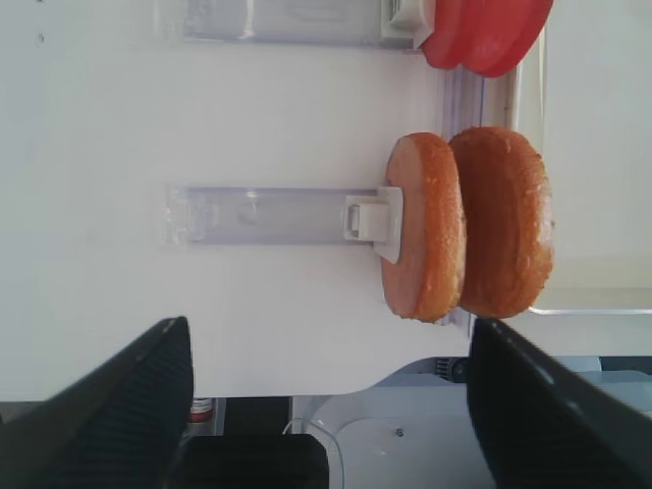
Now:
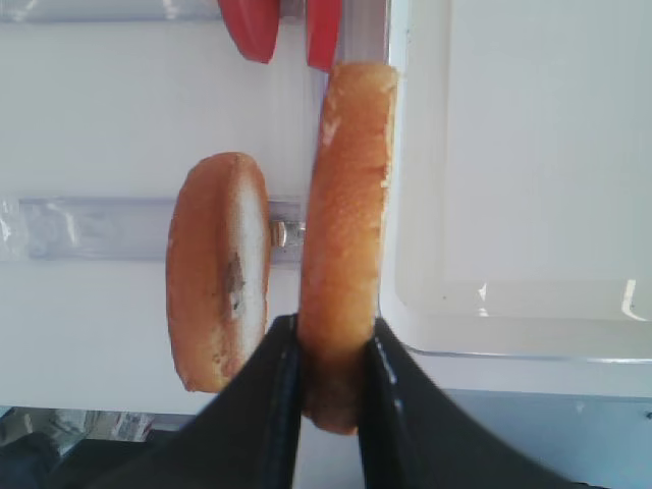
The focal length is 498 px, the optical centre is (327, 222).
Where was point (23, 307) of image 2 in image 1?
[173, 291]
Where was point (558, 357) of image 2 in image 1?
[634, 311]
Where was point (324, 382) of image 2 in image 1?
moved
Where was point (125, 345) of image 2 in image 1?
[265, 326]
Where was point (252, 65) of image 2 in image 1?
[400, 83]
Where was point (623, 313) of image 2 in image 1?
out of view
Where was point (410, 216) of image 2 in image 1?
hidden
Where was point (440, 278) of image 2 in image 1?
hidden
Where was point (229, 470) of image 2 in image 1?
on the gripper
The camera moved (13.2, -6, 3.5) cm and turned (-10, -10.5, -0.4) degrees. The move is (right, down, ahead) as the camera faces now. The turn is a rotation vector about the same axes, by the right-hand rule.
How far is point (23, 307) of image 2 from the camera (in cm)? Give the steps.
Match in image 1: (173, 291)
Lens distortion: small
Without the rotation = (173, 291) rotated by (10, 10.5, 0.4) degrees = (270, 202)
Shift in x = 270 - 23 = 247 px
Pixels from centre = 270 - 327 = -57 px
Depth = (focal length * move right - pixels from centre * move ahead) / shift = (498 * 13.2 - (-57) * 3.5) / 247 = (6573.6 - (-199.5)) / 247 = 6773.1 / 247 = 27.4 cm
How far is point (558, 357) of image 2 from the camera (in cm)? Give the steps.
Match in image 1: (634, 311)
Lens distortion: small
Without the rotation = (634, 311) rotated by (10, 10.5, 0.4) degrees = (770, 232)
Shift in x = 770 - 558 = 212 px
Pixels from centre = 770 - 327 = 443 px
Depth = (focal length * move right - pixels from centre * move ahead) / shift = (498 * 13.2 - 443 * 3.5) / 212 = (6573.6 - 1550.5) / 212 = 5023.1 / 212 = 23.7 cm
